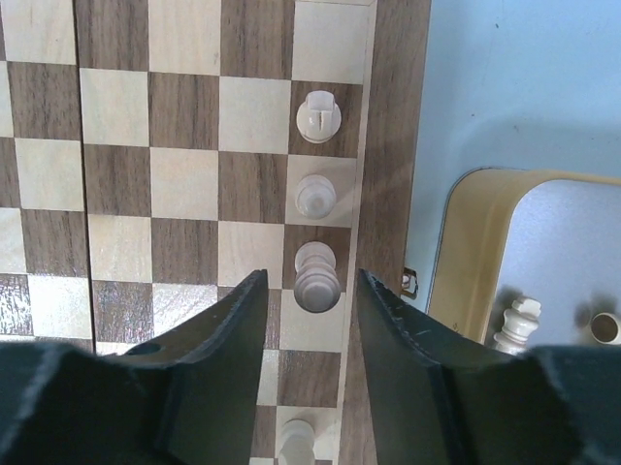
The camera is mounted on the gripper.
- How far back from the lens is pixel (526,83)?
- About 18.0 centimetres.
- I want to know how far pixel (467,240) is from the camera.
- Estimated at 16.3 centimetres.
- Would pixel (277,214) be more than 7 centimetres from the camera in this shot? Return a boolean.
- true
- Give the depth of pixel (590,46) relative to the camera.
- Close to 17.7 centimetres.
- How much distance lies between pixel (146,347) and pixel (47,72), point to point?
- 14.0 centimetres or so.
- Based on this photo, what's the distance between pixel (467,240) and pixel (590,46)?
- About 11.3 centimetres.
- Depth of pixel (146,347) from the viewer?
- Depth: 7.7 centimetres.
